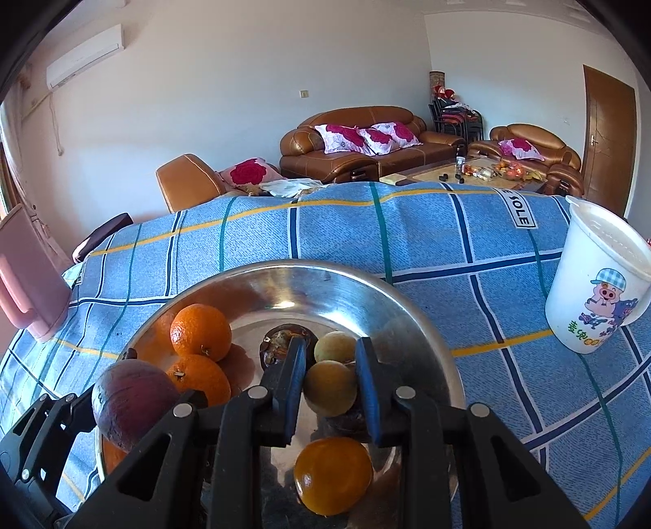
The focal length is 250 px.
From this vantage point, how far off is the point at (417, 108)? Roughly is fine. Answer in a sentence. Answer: The distance from the camera to the point at (417, 108) is 297 cm.
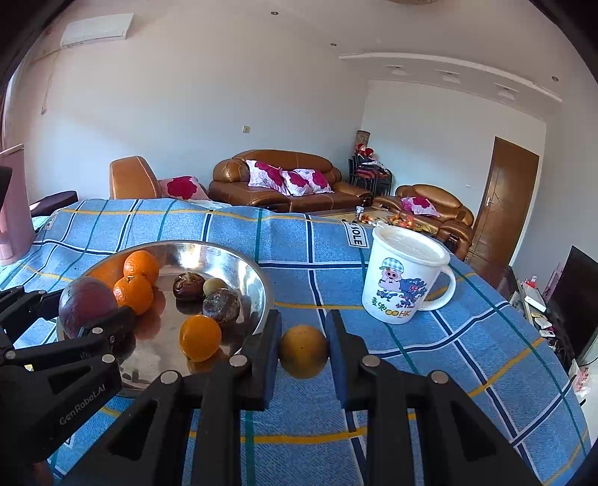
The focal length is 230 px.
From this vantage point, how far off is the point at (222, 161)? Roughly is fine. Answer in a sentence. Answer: The distance from the camera to the point at (222, 161) is 244 cm.
